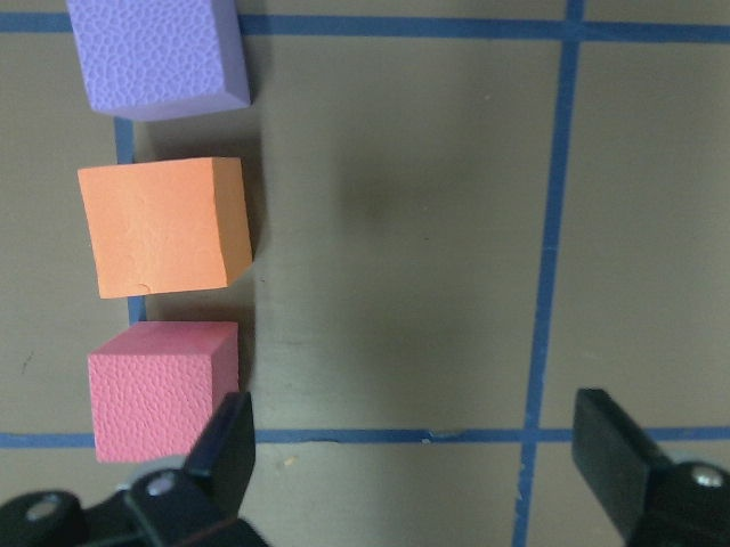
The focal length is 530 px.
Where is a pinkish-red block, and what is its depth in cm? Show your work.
Pixel: (161, 376)
Opposite edges: (90, 391), (229, 391)
Apparent size = 229 − 90 = 139 px
Actual size ≈ 6.7 cm
Distance from the camera = focal length × actual size / apparent size = 530 × 6.7 / 139 = 25.5 cm
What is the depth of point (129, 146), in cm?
29.2
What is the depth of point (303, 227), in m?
0.304
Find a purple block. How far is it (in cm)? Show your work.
Pixel: (161, 59)
Opposite edges: (80, 60), (243, 60)
Apparent size = 243 − 80 = 163 px
Actual size ≈ 7.3 cm
Distance from the camera = focal length × actual size / apparent size = 530 × 7.3 / 163 = 23.7 cm
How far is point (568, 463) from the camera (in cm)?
34.1
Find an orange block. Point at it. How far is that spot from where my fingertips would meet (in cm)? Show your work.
Where the fingertips would meet: at (412, 401), depth ≈ 15.9 cm
Orange block: at (168, 225), depth ≈ 24.7 cm
Ahead = object depth − fingertip depth = 24.7 − 15.9 = 8.8 cm
Right of the fingertips ≈ -10.7 cm
Down from the fingertips ≈ -6.0 cm
Distance = √(ahead² + right² + down²) = √(8.8² + (-10.7)² + (-6.0)²) = 15.1 cm
